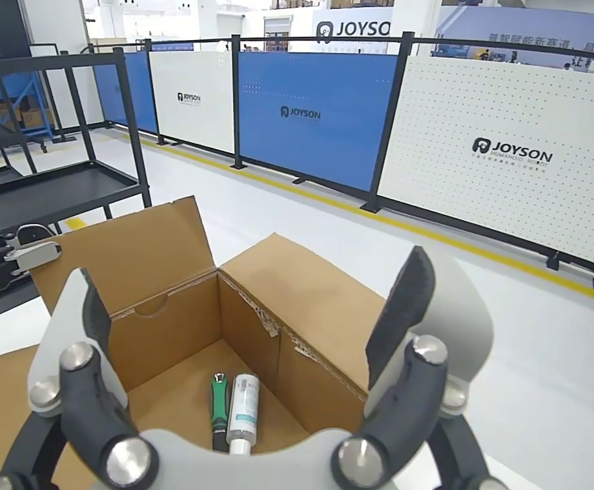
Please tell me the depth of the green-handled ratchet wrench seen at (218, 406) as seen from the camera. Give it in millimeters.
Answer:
434 mm from the camera.
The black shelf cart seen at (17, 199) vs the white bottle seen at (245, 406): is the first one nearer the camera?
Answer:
Nope
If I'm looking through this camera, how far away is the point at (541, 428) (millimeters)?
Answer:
It's about 1154 mm away.
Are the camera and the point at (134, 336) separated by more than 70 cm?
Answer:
Nope
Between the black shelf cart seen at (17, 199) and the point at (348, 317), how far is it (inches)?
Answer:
approx 36.1 in
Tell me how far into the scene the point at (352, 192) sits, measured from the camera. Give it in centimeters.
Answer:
Approximately 258.2 cm.
